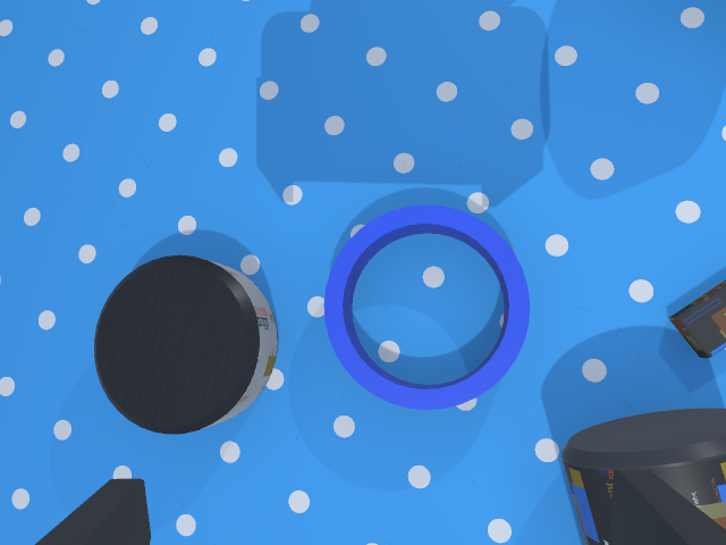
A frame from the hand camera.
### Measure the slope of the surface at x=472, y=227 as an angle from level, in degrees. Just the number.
1

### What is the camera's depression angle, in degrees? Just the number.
78

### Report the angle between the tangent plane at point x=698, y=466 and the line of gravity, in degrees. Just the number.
87

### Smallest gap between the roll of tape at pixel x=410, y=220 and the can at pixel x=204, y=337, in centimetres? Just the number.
3.0

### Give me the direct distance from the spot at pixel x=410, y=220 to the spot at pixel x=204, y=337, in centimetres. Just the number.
11.0

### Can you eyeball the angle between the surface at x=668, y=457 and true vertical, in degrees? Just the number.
43

